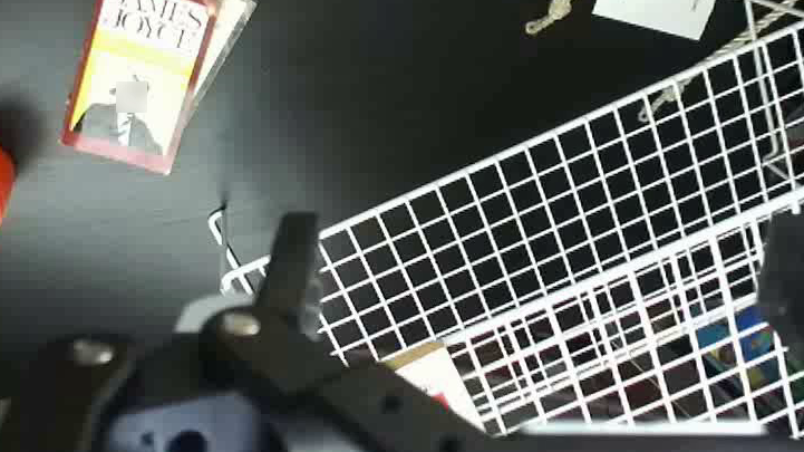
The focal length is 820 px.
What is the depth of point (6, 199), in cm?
75.6
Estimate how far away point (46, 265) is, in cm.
85.5
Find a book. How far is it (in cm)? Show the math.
Location: (151, 28)
Edges: (84, 52), (197, 83)
Apparent size = √((197 - 84)² + (83 - 52)²) = 117 px
Physical size ≈ 10.4 cm
Depth = focal length × physical size / apparent size = 820 × 10.4 / 117 = 72.9 cm
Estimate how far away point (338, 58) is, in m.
0.817
